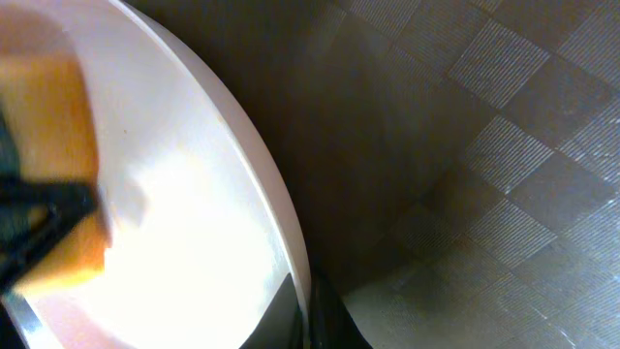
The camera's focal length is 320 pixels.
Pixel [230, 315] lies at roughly 12 centimetres from the camera.
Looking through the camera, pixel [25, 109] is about 11 centimetres away.
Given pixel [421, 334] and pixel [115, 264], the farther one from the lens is pixel [115, 264].
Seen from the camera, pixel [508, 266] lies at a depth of 7 centimetres.
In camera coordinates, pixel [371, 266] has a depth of 9 centimetres.
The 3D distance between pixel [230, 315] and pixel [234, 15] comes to 10 centimetres.
